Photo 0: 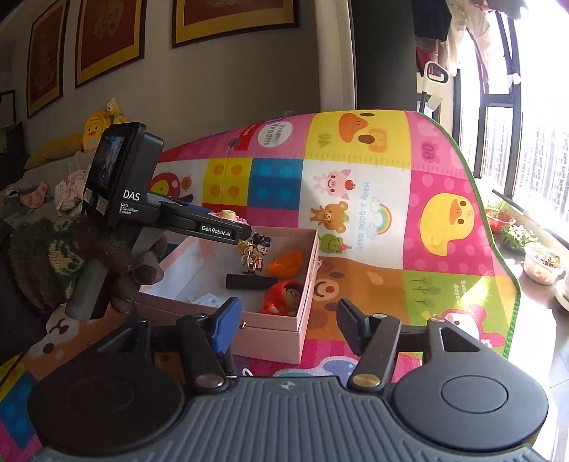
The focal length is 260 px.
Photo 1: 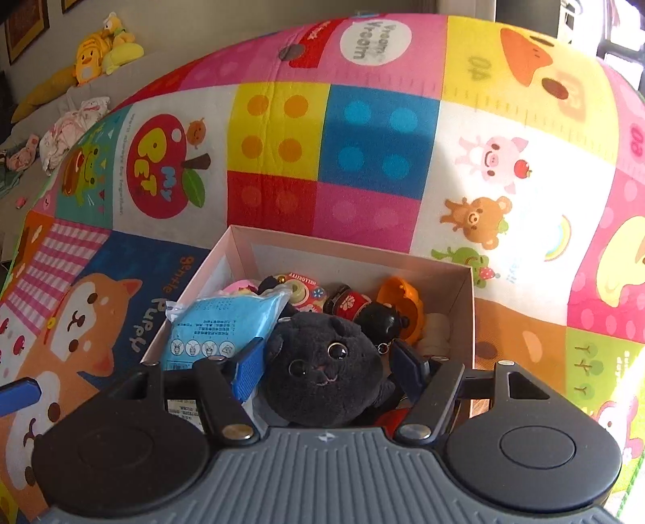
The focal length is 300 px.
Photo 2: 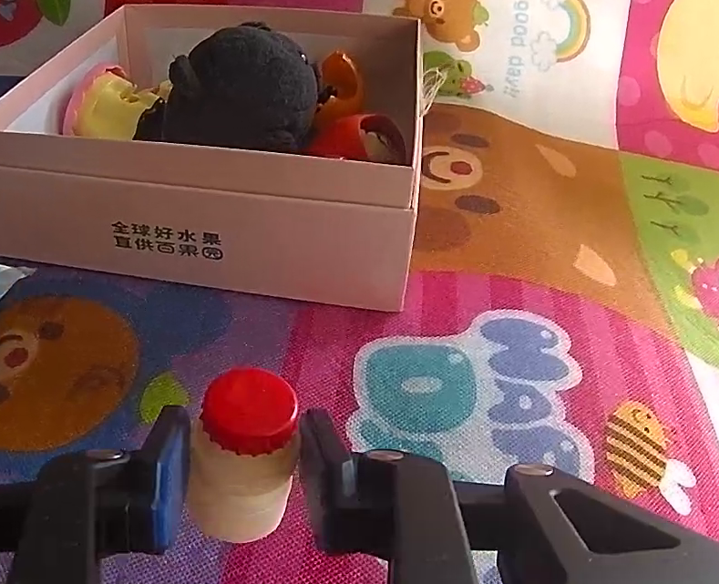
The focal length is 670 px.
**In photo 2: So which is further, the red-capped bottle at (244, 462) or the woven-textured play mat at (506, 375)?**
woven-textured play mat

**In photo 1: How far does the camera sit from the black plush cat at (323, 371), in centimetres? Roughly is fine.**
12

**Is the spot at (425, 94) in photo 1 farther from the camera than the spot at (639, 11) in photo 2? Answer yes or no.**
no

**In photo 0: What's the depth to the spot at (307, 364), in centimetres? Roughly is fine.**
26

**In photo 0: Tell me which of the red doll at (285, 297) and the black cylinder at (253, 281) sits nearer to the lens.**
red doll

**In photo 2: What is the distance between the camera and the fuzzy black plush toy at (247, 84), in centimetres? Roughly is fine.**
30

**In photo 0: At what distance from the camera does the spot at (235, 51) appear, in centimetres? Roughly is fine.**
109

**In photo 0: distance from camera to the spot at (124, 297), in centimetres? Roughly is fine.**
20

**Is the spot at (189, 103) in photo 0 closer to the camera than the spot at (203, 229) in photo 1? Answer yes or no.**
no

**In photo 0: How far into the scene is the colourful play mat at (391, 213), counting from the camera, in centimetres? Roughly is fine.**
45

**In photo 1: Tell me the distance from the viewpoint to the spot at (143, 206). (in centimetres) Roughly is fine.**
33

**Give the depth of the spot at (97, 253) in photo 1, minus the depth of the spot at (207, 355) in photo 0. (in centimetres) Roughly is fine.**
26

